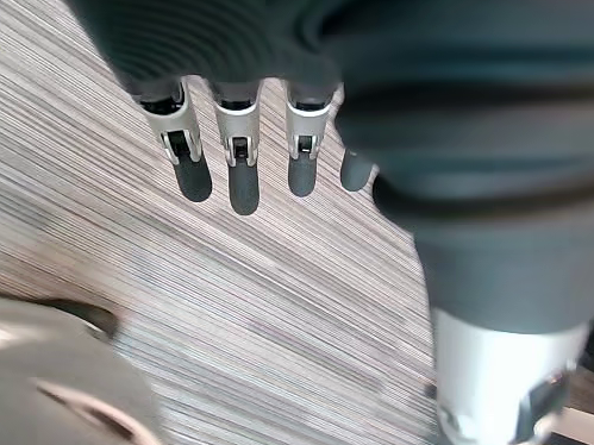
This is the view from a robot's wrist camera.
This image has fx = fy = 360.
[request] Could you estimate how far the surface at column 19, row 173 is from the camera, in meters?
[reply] 0.431 meters
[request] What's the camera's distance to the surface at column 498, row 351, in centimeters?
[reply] 6.5 centimeters
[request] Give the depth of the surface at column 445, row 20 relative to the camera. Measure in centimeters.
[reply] 4.4 centimeters
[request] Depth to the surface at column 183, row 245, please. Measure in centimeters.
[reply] 51.3 centimeters
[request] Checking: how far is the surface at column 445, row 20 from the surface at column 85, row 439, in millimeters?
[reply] 232 millimeters
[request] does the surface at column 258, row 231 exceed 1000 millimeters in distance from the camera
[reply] No
